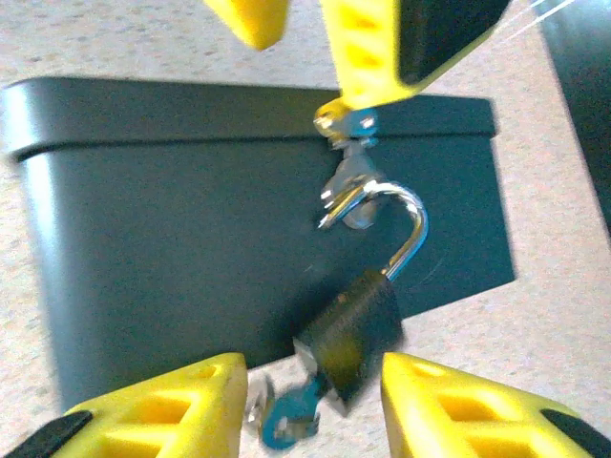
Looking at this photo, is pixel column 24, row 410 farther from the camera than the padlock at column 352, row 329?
Yes.

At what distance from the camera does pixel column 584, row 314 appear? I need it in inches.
16.0 in.

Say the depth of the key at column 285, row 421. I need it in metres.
0.092 m.

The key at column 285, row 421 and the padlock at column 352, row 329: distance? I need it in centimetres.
2.8 cm.

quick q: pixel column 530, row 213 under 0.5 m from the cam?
Yes.

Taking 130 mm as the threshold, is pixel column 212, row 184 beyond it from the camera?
No.

